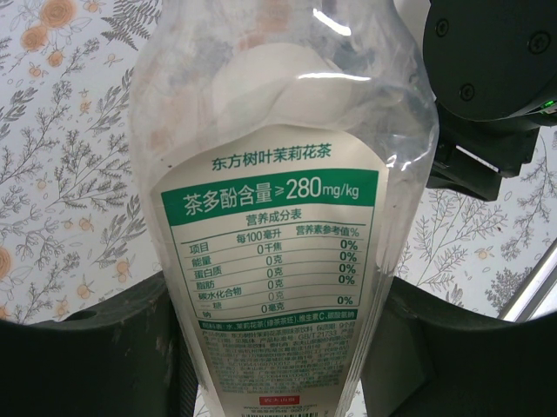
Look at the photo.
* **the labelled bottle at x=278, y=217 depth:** 8 centimetres
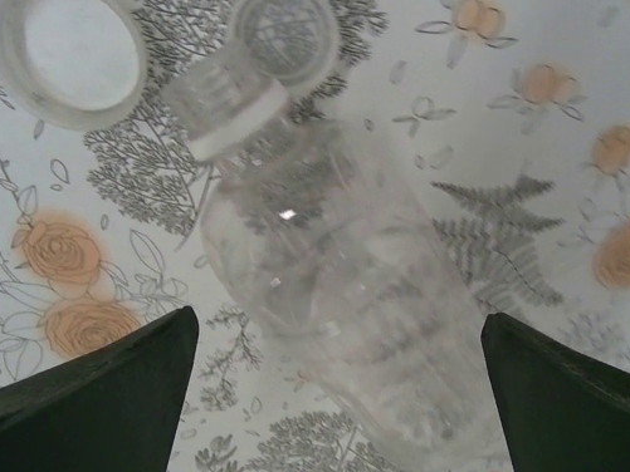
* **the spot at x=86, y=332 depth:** 21 centimetres
